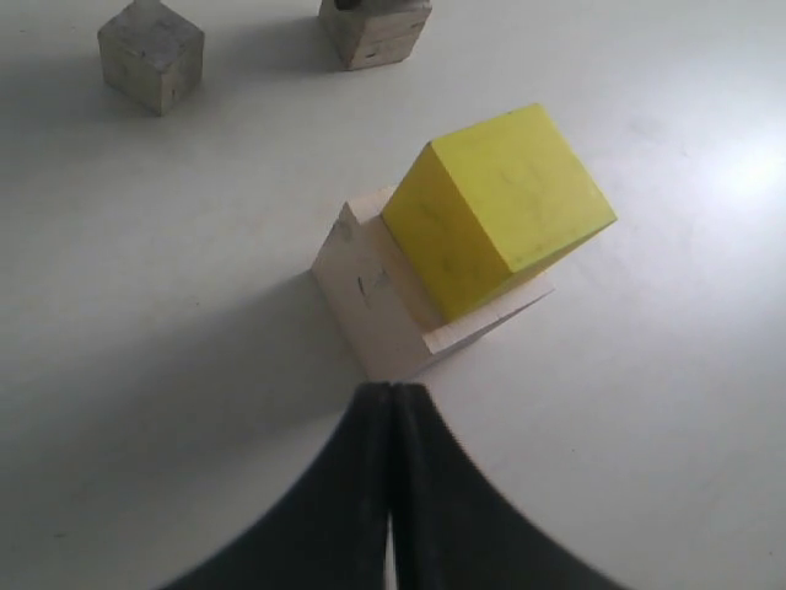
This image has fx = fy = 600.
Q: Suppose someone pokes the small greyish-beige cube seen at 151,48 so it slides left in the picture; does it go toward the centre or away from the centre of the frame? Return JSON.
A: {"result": "away from the centre"}
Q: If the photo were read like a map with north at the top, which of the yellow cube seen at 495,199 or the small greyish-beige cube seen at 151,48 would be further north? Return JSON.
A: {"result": "the small greyish-beige cube"}
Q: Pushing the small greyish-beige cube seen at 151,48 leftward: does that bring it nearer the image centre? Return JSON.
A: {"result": "no"}
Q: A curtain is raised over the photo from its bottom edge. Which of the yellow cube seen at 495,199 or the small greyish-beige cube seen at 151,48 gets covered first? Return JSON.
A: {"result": "the yellow cube"}
